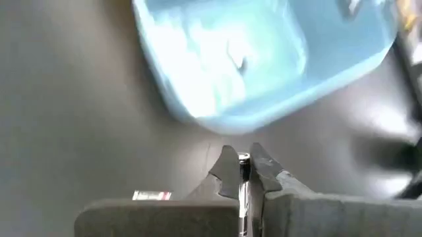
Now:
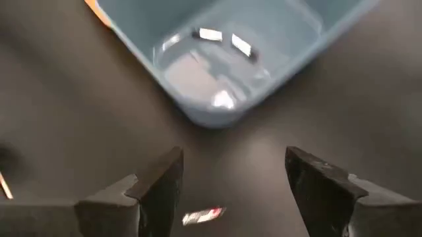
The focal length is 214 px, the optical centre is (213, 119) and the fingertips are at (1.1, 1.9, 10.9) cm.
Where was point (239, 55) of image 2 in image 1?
[231, 62]
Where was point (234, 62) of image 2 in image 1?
[225, 66]
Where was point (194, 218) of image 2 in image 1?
[144, 196]
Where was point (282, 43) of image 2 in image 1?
[269, 67]
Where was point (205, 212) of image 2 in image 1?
[153, 193]
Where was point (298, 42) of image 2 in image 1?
[281, 73]
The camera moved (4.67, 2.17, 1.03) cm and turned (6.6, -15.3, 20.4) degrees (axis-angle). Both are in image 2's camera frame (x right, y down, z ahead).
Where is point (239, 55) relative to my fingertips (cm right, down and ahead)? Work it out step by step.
Same point in image 1: (231, 62)
Lens distortion: small
With the camera's turn undone = (231, 62) rotated by (-6.6, 15.3, -20.4) degrees = (271, 72)
Shift in x = 271 - 239 = 32 px
Pixels from centre = 271 - 213 = 58 px
Depth = (focal length * move right - pixels from centre * move ahead) / shift = (214 * 4.67 - 58 * 1.03) / 32 = (999.38 - 59.74) / 32 = 939.64 / 32 = 29.4 cm
Right of the camera = (x - centre x) * depth / focal length = (239 - 213) * 29.4 / 214 = 3.6 cm
Down from the camera = (y - centre y) * depth / focal length = (55 - 119) * 29.4 / 214 = -8.8 cm
Offset = (right, down, depth) - fingertips = (3.6, -8.8, 29.4) - (1.1, 1.9, 10.9) = (2.5, -10.7, 18.5) cm
Between the fingers? no
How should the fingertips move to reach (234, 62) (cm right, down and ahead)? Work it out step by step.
Same point in image 1: (225, 66)
Lens distortion: small
With the camera's turn undone = (225, 66) rotated by (-6.6, 15.3, -20.4) degrees = (267, 78)
Shift in x = 267 - 234 = 33 px
Pixels from centre = 267 - 213 = 54 px
Depth = (focal length * move right - pixels from centre * move ahead) / shift = (214 * 4.67 - 54 * 1.03) / 33 = (999.38 - 55.62) / 33 = 943.76 / 33 = 28.6 cm
Right of the camera = (x - centre x) * depth / focal length = (234 - 213) * 28.6 / 214 = 2.8 cm
Down from the camera = (y - centre y) * depth / focal length = (62 - 119) * 28.6 / 214 = -7.6 cm
Offset = (right, down, depth) - fingertips = (2.8, -7.6, 28.6) - (1.1, 1.9, 10.9) = (1.7, -9.5, 17.7) cm
Between the fingers? no
